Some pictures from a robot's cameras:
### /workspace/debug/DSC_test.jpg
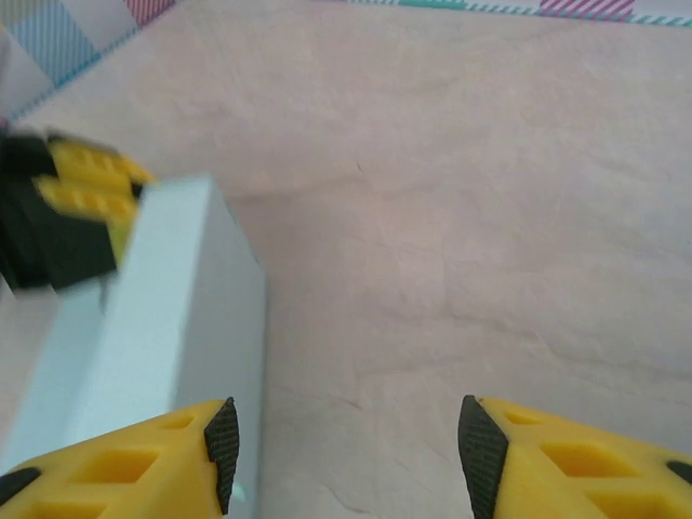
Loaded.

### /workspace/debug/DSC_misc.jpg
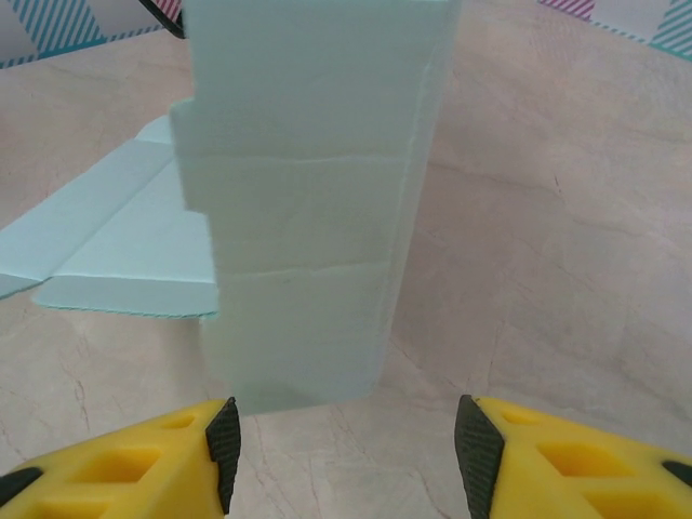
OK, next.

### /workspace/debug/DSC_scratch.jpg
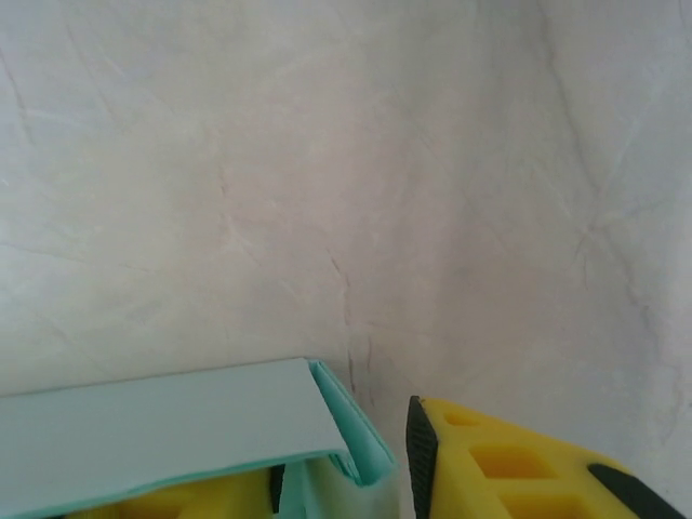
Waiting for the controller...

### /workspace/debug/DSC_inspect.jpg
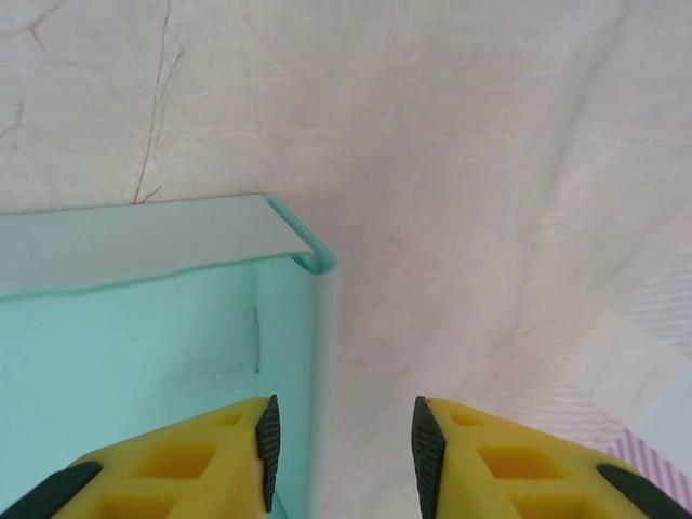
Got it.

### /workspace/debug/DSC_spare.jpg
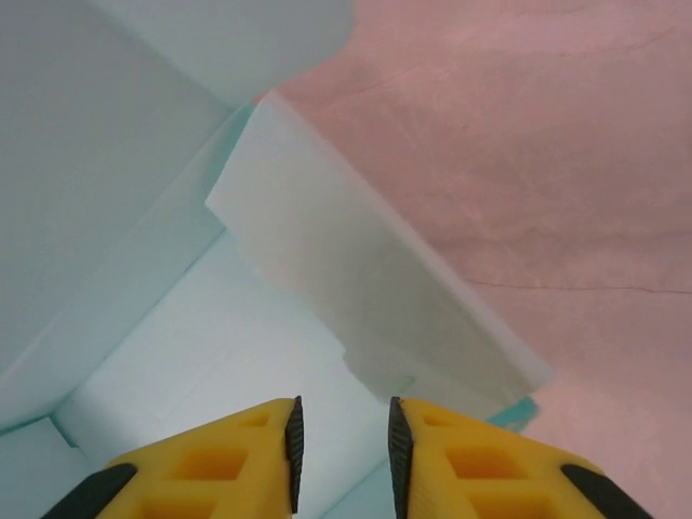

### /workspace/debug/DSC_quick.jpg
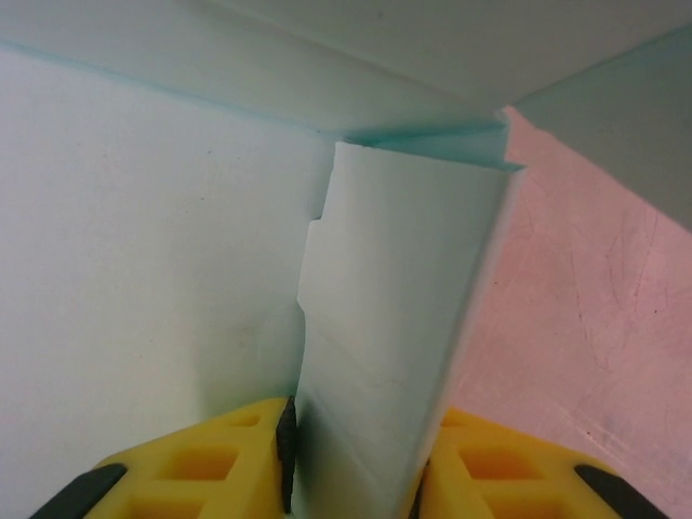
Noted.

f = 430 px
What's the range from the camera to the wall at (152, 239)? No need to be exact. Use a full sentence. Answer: Seen from the camera, the wall at (152, 239) lies at a depth of 81 mm.
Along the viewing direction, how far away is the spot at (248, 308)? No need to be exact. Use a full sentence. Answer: As far as I can tell, the spot at (248, 308) is 92 mm from the camera.
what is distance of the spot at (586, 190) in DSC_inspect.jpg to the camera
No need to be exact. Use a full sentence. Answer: The camera is separated from the spot at (586, 190) in DSC_inspect.jpg by 183 mm.
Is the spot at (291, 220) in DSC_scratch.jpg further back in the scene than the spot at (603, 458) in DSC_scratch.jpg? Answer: Yes.
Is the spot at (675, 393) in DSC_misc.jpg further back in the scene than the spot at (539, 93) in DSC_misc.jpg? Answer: No.
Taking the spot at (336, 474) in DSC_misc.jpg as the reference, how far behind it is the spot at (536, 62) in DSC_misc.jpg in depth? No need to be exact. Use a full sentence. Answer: Along the optical axis, the spot at (536, 62) in DSC_misc.jpg lies beyond the spot at (336, 474) in DSC_misc.jpg by 253 mm.
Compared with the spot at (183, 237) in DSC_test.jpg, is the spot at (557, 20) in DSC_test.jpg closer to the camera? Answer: No.
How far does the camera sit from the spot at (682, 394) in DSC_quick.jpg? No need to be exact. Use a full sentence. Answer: The z-distance from the camera to the spot at (682, 394) in DSC_quick.jpg is 165 mm.
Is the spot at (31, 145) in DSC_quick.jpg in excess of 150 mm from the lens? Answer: No.
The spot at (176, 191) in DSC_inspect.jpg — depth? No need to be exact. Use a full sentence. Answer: The camera sees the spot at (176, 191) in DSC_inspect.jpg at a depth of 107 mm.
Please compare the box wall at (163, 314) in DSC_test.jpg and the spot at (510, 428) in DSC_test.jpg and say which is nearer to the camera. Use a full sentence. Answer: Of the box wall at (163, 314) in DSC_test.jpg and the spot at (510, 428) in DSC_test.jpg, the camera is closer to the spot at (510, 428) in DSC_test.jpg.
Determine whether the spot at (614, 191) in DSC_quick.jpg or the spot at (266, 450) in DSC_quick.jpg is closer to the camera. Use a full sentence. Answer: Looking at the spot at (614, 191) in DSC_quick.jpg and the spot at (266, 450) in DSC_quick.jpg, the camera sits closer to the spot at (266, 450) in DSC_quick.jpg.
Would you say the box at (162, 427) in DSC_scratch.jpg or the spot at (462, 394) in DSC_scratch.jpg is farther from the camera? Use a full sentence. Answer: Of the box at (162, 427) in DSC_scratch.jpg and the spot at (462, 394) in DSC_scratch.jpg, the more distant from the viewpoint is the spot at (462, 394) in DSC_scratch.jpg.
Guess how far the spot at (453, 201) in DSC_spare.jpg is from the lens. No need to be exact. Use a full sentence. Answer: The range from the camera to the spot at (453, 201) in DSC_spare.jpg is 141 mm.
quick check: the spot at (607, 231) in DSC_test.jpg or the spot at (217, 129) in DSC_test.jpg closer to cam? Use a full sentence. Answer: Comparing the spot at (607, 231) in DSC_test.jpg and the spot at (217, 129) in DSC_test.jpg, the smaller distance from the camera belongs to the spot at (607, 231) in DSC_test.jpg.
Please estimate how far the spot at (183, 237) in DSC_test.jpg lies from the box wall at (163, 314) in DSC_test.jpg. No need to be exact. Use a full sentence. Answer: The vector from the spot at (183, 237) in DSC_test.jpg to the box wall at (163, 314) in DSC_test.jpg has a length of 43 mm.
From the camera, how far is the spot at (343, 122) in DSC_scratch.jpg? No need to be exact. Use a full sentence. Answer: Along the camera's viewing axis, the spot at (343, 122) in DSC_scratch.jpg is 88 mm out.
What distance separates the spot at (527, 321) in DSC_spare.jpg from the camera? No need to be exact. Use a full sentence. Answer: The distance between the lens and the spot at (527, 321) in DSC_spare.jpg is 137 mm.
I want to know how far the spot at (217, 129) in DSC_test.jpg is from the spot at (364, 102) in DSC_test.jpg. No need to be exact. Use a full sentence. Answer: The real-world distance between the spot at (217, 129) in DSC_test.jpg and the spot at (364, 102) in DSC_test.jpg is approximately 159 mm.
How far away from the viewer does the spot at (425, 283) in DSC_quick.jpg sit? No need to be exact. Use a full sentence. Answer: The depth of the spot at (425, 283) in DSC_quick.jpg is 62 mm.
